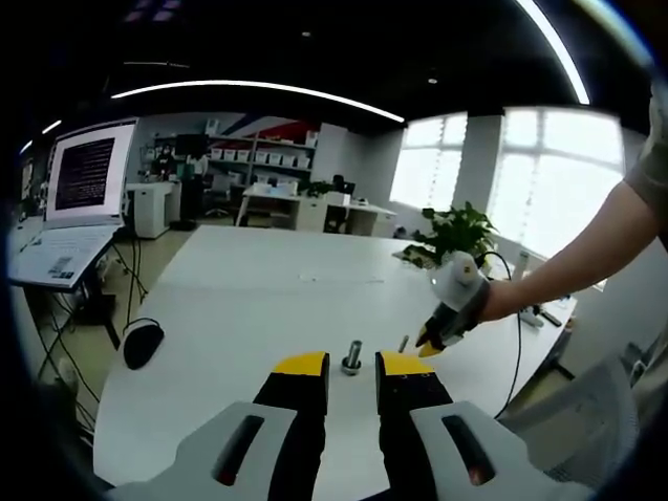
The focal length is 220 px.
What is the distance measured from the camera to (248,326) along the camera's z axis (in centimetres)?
42.3

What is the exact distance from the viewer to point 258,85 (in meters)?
3.13

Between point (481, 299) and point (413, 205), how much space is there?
3912 mm

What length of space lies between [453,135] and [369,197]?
9.064ft

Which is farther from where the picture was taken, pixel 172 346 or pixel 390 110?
pixel 390 110

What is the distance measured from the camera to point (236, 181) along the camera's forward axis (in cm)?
499.2

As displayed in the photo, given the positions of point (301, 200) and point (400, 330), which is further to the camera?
point (301, 200)

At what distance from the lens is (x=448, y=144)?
3.03m

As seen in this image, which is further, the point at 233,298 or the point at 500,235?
the point at 500,235

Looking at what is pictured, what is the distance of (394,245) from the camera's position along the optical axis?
134.8 cm

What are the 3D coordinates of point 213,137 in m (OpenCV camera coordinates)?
(-3.154, -2.883, 4.555)

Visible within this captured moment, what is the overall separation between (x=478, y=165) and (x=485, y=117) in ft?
2.56

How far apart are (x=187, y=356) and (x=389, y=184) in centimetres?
484.5

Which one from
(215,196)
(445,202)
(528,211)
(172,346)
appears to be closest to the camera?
(172,346)

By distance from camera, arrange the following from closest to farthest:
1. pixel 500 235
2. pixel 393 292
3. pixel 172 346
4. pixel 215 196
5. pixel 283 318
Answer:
1. pixel 172 346
2. pixel 283 318
3. pixel 393 292
4. pixel 500 235
5. pixel 215 196

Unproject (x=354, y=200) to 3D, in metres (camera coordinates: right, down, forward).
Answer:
(0.369, -0.891, 3.885)

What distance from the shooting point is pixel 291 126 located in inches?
203.42

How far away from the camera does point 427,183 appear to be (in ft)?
11.58

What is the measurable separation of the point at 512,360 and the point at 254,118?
6.36 metres

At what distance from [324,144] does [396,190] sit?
2.50m

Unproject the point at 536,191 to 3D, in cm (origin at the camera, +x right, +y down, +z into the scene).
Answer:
(224.2, -69.0, 163.3)

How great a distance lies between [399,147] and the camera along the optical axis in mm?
4361

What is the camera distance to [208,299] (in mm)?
475
